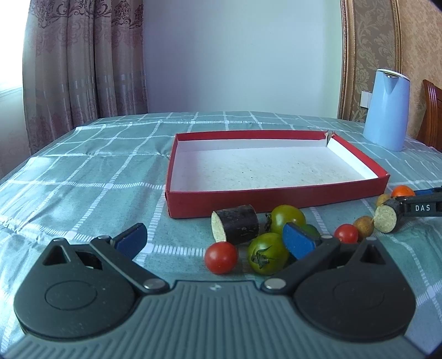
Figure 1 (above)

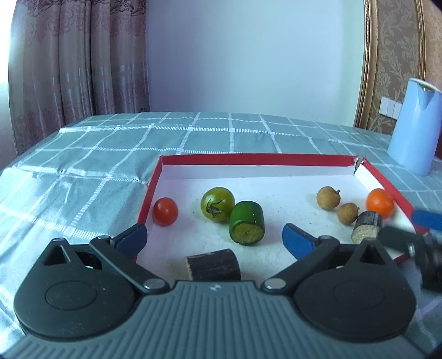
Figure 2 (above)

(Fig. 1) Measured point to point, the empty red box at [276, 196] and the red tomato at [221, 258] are 3.8 inches apart.
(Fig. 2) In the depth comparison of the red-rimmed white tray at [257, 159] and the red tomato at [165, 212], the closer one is the red tomato.
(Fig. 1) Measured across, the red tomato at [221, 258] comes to 1.0 inches.
